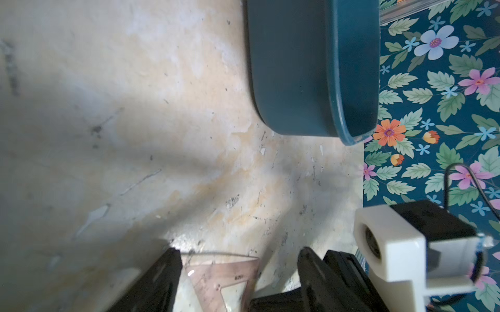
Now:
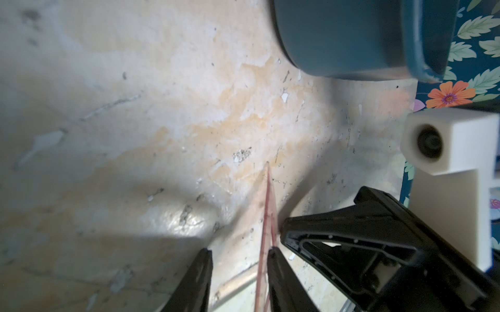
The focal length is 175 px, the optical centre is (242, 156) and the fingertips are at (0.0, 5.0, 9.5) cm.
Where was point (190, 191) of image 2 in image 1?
[193, 238]
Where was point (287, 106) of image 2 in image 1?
[265, 157]
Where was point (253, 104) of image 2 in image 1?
[240, 161]
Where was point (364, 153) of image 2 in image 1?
[327, 183]
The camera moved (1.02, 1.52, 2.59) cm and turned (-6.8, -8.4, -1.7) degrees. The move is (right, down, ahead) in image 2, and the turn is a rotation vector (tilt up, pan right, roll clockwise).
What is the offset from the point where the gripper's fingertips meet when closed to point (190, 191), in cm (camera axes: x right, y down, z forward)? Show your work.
Match in image 1: (193, 238)
Lens distortion: small
Corrected for the turn = (193, 238) rotated by (6.8, 8.4, 1.7) degrees = (219, 211)
Disparity in x = 219 - 190 = 29 px
Pixels from centre = 219 - 242 = -23 px
Depth = (focal length · move right - pixels from centre · move ahead) / disparity = (175 · 1.02 - (-23) · 2.59) / 29 = (178.5 - (-59.57)) / 29 = 238.07 / 29 = 8.2 cm
Right of the camera = (x - centre x) · depth / focal length = (190 - 242) · 8.2 / 175 = -2.4 cm
Down from the camera = (y - centre y) · depth / focal length = (191 - 156) · 8.2 / 175 = 1.6 cm
From the fingertips = (right, down, depth) - fingertips = (-2.4, 1.6, 8.2) - (0.0, 5.0, 9.5) = (-2.4, -3.4, -1.3) cm
If I closed now, would that point be between the fingertips? no
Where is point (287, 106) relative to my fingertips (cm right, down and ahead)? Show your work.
Match in image 1: (265, 157)
Lens distortion: small, but non-square pixels can throw off triangulation
Depth by eye ≈ 11.3 cm
Right of the camera ≈ 3.0 cm
Down from the camera ≈ -3.0 cm
From the fingertips = (right, down, depth) - fingertips = (3.0, -3.0, 11.3) - (0.0, 5.0, 9.5) = (3.0, -8.0, 1.8) cm
If I closed now, would that point be between the fingertips? no
